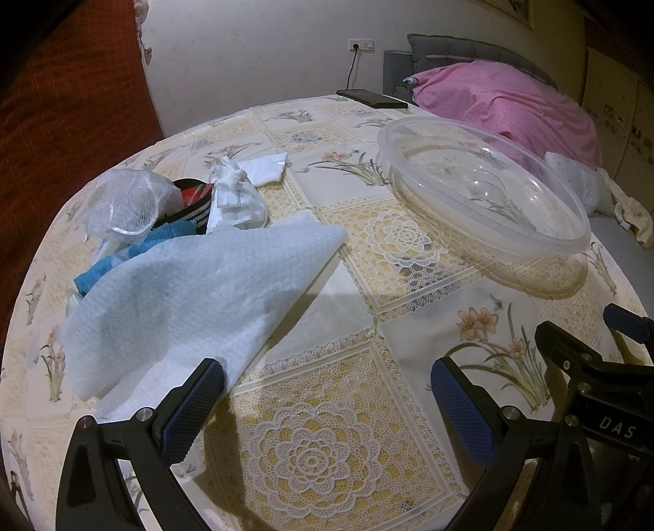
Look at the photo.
depth to the black phone seen at (x=372, y=98): 383 millimeters.
3D dist the black phone seen at (x=372, y=98) to the knotted white cloth seen at (x=235, y=196): 408 millimeters.
estimated 3D distance, the folded white cloth seen at (x=264, y=168) to the counter seen at (x=327, y=409): 208 millimeters.
far object the knotted white cloth seen at (x=235, y=196) vs the counter seen at (x=327, y=409): The knotted white cloth.
